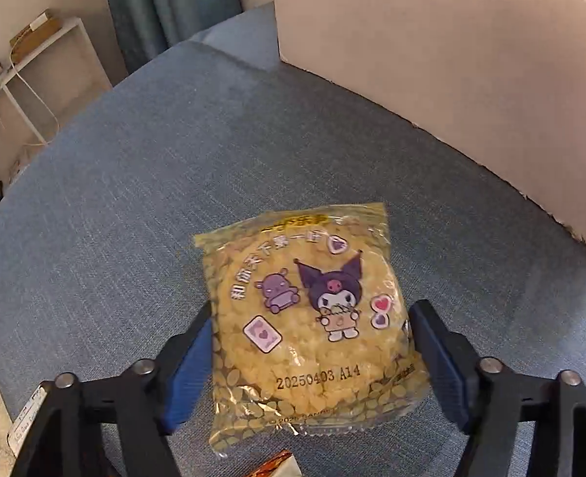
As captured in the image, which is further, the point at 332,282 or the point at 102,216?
the point at 102,216

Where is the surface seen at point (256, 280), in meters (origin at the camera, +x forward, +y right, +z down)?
(0.113, -0.014, 0.016)

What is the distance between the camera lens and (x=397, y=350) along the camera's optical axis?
9.8 centimetres

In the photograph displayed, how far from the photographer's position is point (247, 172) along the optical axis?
0.523 ft

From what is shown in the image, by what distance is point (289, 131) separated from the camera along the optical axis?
0.562 ft

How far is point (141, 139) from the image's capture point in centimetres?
18.2

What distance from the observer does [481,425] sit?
48 mm

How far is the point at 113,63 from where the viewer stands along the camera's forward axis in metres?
0.686

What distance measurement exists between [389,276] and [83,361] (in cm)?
15.4

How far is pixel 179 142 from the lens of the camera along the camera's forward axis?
0.176 m

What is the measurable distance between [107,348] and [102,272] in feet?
0.136

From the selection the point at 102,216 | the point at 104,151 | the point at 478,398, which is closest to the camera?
the point at 478,398

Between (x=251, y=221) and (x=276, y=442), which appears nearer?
(x=276, y=442)

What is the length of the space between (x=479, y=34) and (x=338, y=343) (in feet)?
0.482

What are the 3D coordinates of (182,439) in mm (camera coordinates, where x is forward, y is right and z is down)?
(102, -49, 86)

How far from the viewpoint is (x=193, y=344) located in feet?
0.295

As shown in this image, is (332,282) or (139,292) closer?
(332,282)

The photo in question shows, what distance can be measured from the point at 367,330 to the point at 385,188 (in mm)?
78

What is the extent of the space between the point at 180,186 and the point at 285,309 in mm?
97

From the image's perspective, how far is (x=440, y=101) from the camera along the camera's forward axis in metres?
0.140

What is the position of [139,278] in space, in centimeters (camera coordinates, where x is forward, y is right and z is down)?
(13.6, -7.7, 2.0)

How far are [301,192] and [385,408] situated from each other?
0.351ft

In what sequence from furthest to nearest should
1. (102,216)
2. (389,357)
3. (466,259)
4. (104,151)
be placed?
(104,151) → (102,216) → (466,259) → (389,357)
